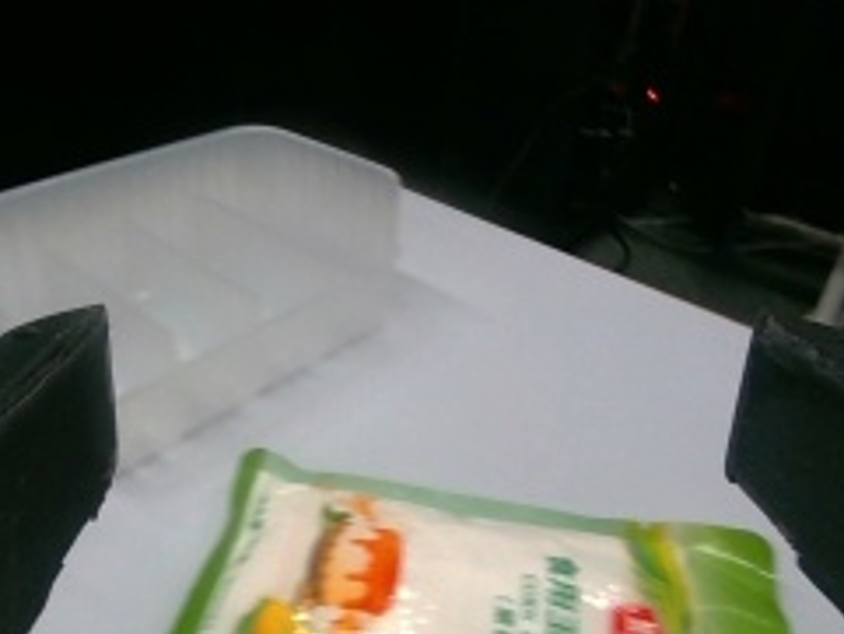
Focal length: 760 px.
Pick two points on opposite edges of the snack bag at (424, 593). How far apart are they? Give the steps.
True span ≈ 22.4 cm
Edges: (194, 593), (772, 593)
Span in pixels = 772 − 194 = 578 px
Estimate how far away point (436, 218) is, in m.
0.603
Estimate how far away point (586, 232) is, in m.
2.002
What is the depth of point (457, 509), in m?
0.320
